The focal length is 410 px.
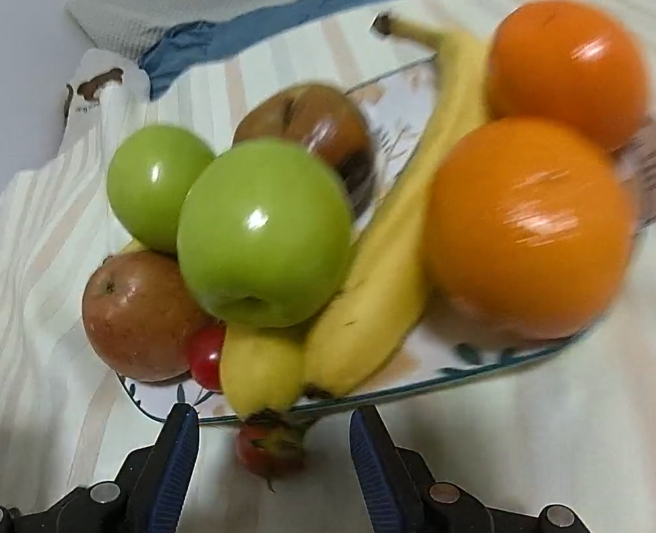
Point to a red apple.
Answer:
(140, 314)

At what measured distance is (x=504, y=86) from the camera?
115 mm

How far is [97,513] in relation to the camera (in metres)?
0.057

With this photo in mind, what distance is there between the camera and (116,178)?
0.479 ft

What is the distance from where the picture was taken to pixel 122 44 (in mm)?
1224

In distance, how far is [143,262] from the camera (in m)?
0.149

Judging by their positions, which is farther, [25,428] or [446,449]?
[25,428]

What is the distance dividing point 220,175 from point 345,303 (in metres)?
0.052

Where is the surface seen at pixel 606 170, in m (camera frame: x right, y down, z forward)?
(0.073, -0.026, 0.086)

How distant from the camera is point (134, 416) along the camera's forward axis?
16.5cm

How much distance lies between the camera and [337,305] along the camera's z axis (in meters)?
0.119

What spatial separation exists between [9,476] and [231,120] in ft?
0.846

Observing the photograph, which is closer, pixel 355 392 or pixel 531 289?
pixel 531 289

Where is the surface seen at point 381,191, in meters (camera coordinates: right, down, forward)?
(0.024, -0.032, 0.173)

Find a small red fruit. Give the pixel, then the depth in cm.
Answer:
(268, 448), 12.4 cm

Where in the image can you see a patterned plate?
(473, 373)

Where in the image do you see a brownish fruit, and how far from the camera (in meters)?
(314, 133), 0.150 meters

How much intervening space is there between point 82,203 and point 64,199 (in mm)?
30

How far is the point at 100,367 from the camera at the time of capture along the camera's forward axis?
18.3cm

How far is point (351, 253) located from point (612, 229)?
79 mm

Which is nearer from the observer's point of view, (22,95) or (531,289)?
(531,289)

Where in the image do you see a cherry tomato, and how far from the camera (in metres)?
[208,357], 0.148 metres
